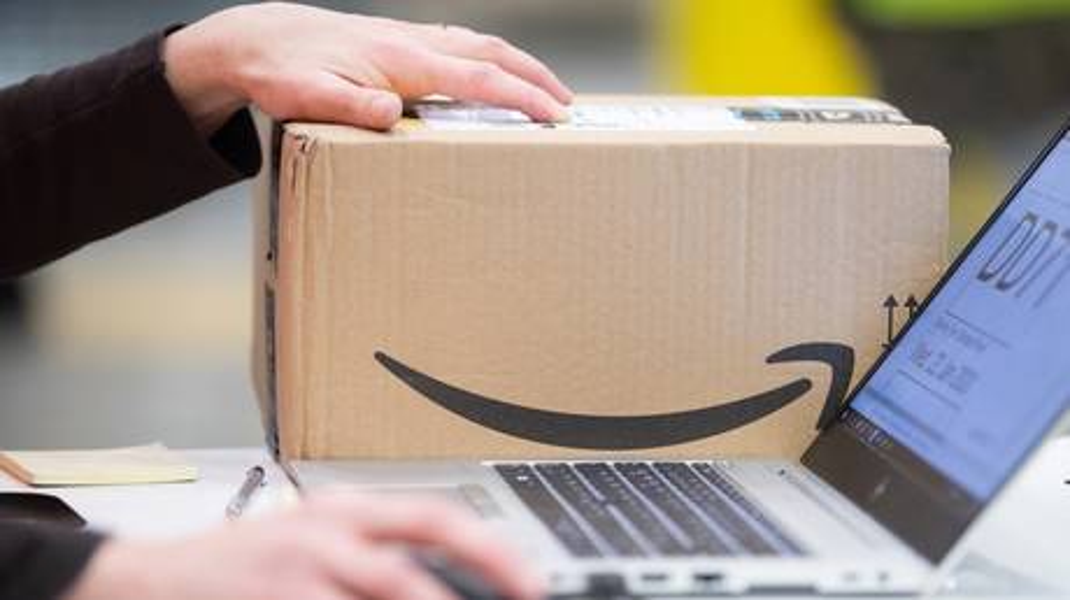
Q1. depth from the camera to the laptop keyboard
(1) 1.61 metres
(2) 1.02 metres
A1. (1) 1.61 metres

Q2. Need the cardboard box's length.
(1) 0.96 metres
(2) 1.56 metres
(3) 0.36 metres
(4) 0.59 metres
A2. (3) 0.36 metres

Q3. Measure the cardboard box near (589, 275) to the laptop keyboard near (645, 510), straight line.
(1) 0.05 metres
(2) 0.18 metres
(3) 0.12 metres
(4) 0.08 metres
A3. (2) 0.18 metres

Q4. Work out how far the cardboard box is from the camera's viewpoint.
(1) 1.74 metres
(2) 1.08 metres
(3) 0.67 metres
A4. (1) 1.74 metres

